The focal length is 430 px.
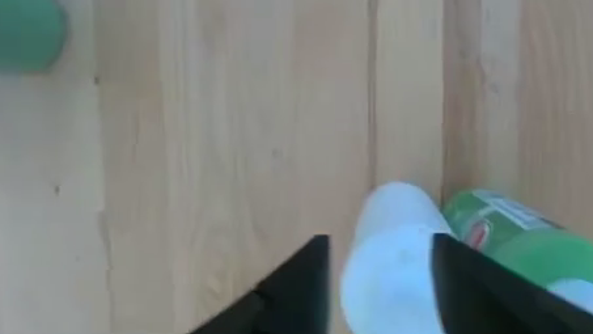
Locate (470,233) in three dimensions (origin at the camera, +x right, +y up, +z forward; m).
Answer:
(0.083, -0.032, 0.193)

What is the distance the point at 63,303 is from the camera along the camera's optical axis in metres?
0.33

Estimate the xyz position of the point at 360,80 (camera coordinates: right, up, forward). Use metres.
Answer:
(0.043, 0.057, 0.276)

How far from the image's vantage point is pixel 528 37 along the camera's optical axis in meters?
0.25

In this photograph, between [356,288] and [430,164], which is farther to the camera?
[430,164]

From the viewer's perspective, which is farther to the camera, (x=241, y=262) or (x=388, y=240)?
(x=241, y=262)

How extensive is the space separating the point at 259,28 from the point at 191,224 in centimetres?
14.4

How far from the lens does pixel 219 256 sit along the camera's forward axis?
0.30 m

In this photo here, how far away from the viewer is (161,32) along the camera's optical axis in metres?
0.30

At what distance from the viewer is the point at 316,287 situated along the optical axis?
0.256ft

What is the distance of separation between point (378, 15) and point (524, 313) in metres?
0.24

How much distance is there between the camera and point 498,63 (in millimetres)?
258

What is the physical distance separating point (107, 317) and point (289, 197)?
0.17 meters

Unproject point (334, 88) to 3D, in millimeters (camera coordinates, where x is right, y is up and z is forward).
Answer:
(26, 52, 280)

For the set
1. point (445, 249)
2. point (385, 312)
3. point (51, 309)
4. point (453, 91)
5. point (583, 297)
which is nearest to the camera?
point (445, 249)

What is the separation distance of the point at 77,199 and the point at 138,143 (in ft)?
0.21

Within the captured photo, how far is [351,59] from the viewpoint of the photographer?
27.6cm

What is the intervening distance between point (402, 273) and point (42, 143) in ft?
0.96

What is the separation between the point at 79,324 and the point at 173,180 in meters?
0.14

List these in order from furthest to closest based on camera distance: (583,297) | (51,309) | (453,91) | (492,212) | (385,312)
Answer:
(51,309) > (453,91) > (492,212) > (385,312) > (583,297)

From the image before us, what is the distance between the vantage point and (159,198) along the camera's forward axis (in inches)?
12.24

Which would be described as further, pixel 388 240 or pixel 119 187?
pixel 119 187

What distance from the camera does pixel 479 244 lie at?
174 mm
